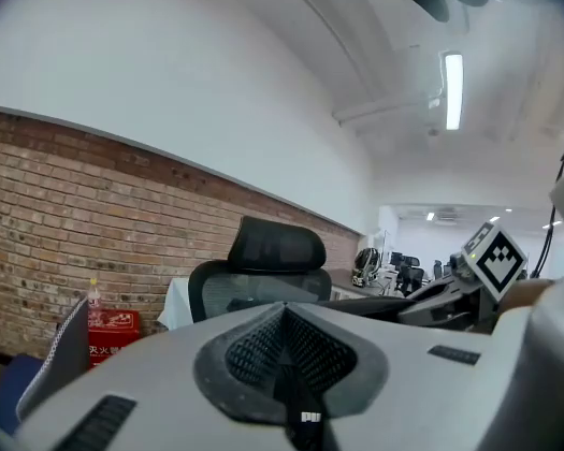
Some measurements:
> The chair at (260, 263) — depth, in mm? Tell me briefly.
The distance between the lens and the chair at (260, 263) is 448 millimetres.
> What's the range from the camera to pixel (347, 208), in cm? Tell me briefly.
The distance from the camera to pixel (347, 208) is 207.8 centimetres.
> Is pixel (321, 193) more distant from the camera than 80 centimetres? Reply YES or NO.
YES
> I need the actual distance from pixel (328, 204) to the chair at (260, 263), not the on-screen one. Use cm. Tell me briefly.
The actual distance between pixel (328, 204) and the chair at (260, 263) is close to 141.7 centimetres.
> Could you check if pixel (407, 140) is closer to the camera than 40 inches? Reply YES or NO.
NO
